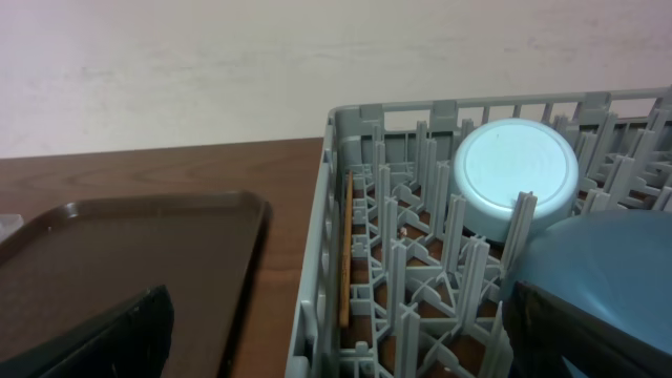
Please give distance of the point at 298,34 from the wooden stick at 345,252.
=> 0.375 metres
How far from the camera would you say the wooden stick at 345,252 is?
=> 0.320 metres
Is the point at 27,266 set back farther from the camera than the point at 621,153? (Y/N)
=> N
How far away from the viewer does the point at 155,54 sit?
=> 0.550 metres
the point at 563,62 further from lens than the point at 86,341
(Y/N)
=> Y
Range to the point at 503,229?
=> 0.293 metres
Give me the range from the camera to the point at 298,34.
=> 0.533 metres
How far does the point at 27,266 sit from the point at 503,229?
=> 0.484 metres
